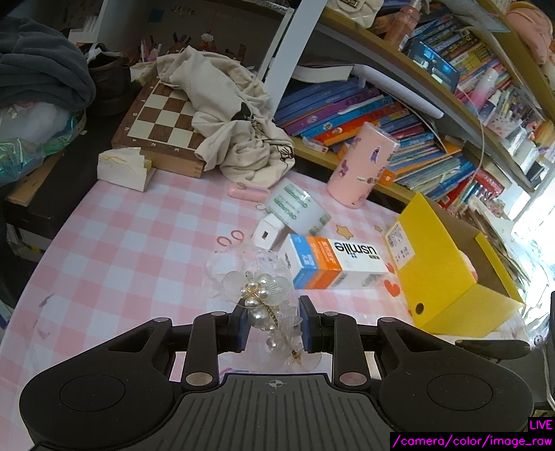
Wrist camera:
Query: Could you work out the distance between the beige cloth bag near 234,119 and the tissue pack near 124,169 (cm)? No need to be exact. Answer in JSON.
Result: {"value_cm": 18}
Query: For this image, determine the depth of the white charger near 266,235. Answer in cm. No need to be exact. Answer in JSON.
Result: {"value_cm": 33}
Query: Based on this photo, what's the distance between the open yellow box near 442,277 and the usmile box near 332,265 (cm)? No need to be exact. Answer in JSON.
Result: {"value_cm": 18}
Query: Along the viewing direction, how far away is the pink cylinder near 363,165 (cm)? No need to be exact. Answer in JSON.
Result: {"value_cm": 47}
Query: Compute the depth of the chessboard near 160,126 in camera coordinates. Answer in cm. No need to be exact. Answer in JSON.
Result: {"value_cm": 35}
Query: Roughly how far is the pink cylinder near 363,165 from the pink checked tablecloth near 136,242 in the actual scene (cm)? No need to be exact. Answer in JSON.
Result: {"value_cm": 40}
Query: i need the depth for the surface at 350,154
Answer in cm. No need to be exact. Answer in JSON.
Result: {"value_cm": 49}
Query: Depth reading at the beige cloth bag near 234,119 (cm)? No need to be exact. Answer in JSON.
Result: {"value_cm": 38}
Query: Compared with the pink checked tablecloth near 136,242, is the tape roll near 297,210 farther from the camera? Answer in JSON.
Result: {"value": true}
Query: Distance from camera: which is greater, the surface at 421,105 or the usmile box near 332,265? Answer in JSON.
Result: {"value": "surface at 421,105"}
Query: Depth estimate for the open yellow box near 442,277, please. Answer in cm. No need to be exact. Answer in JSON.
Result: {"value_cm": 32}
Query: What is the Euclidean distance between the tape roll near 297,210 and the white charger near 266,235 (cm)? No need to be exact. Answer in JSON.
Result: {"value_cm": 5}
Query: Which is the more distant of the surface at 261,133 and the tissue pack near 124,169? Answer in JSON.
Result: {"value": "surface at 261,133"}
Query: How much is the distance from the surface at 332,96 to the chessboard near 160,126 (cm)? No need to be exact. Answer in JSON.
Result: {"value_cm": 38}
